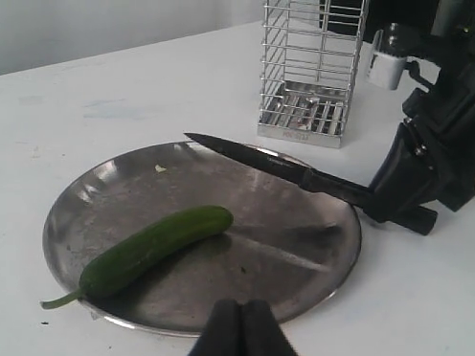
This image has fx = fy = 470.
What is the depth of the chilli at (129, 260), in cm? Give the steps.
True size ≈ 15.5 cm
Edges: (46, 309), (222, 207)
Apparent size = sqrt((222 - 46)^2 + (309 - 207)^2) = 203 px
Depth = focal length * true size / apparent size = 470 * 15.5 / 203 = 35.9 cm
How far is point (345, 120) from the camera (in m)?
0.56
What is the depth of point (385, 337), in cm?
31.3
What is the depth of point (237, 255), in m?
0.37
